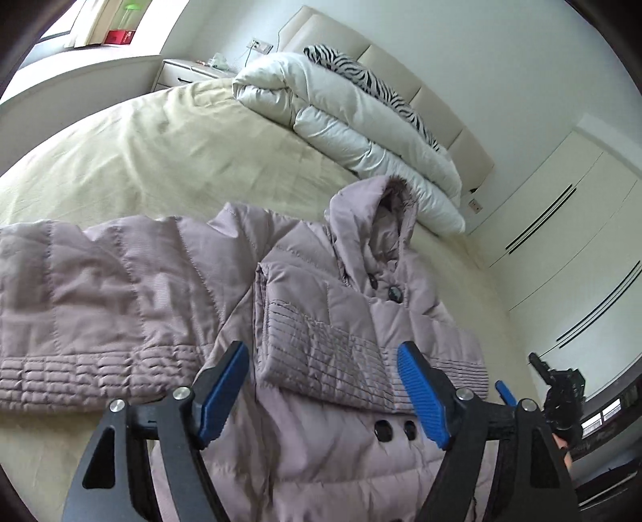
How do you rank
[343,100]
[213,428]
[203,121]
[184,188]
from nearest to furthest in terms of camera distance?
1. [213,428]
2. [184,188]
3. [203,121]
4. [343,100]

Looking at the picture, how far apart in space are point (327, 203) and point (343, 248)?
8.07 inches

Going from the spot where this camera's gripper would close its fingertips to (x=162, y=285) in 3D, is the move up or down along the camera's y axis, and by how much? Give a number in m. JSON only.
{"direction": "up", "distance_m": 0.029}

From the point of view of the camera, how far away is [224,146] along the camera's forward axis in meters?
0.385

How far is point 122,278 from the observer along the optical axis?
146mm

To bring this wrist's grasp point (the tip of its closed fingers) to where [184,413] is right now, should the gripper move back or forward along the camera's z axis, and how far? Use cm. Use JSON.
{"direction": "back", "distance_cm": 7.0}

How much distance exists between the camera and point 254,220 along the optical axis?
258 millimetres

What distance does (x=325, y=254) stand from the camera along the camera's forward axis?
12.07 inches

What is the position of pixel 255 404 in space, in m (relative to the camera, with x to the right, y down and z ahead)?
(-0.048, 0.091, 0.156)

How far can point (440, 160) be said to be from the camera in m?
0.722

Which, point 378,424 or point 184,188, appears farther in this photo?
point 184,188

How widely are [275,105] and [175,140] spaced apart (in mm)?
415

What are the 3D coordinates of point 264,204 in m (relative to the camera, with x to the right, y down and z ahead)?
(-0.086, -0.109, 0.353)

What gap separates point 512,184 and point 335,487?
2662 mm

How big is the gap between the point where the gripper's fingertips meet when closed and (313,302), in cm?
11.7

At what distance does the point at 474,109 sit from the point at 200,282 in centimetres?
210.3

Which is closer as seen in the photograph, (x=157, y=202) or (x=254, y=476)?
(x=254, y=476)

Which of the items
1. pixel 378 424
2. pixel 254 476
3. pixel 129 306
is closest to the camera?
pixel 254 476

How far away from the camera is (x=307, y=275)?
25.8 centimetres

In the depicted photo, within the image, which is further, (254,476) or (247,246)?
(247,246)

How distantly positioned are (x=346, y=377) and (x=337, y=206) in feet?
0.816

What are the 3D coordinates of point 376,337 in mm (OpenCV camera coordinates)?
(66, 72, 282)

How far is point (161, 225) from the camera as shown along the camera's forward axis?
190 mm

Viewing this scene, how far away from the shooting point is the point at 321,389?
0.628ft

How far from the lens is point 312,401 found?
186 millimetres

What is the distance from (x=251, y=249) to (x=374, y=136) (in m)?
0.642

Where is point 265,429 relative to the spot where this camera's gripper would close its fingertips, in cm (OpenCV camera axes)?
(-4.0, 7.4, 1.9)
